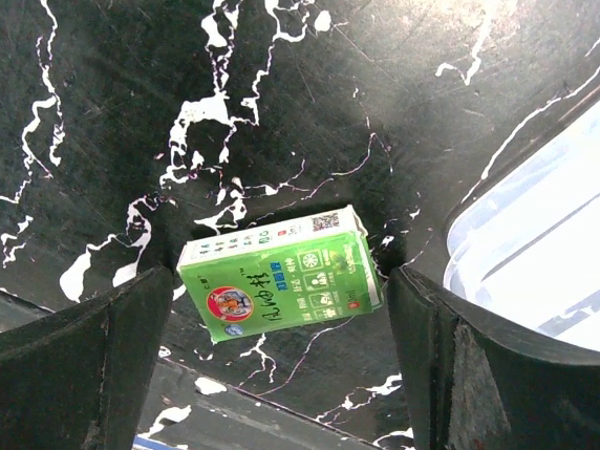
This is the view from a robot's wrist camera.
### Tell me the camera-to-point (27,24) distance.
4.2 inches

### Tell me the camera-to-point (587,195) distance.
5.2 inches

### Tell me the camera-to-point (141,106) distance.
4.6 inches

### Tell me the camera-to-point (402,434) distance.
8.3 inches

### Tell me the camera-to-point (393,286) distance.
5.5 inches

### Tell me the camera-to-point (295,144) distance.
4.9 inches

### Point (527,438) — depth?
2.5 inches

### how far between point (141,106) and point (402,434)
7.8 inches

